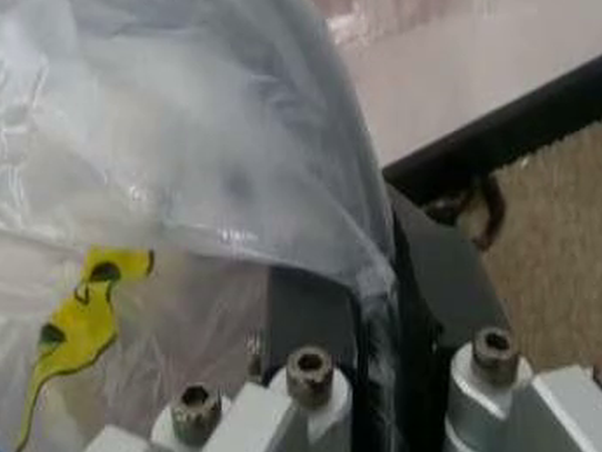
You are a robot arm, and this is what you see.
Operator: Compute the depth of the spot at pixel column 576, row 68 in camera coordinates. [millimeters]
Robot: 454 mm.
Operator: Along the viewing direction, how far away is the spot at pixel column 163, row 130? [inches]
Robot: 4.6 in.
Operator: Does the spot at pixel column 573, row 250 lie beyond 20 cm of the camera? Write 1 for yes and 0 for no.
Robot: 1
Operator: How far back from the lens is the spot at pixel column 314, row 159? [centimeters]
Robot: 11.1 cm.
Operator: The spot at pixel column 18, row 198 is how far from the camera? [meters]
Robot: 0.132 m.
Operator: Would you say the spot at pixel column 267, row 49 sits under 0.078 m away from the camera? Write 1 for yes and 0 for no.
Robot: 0
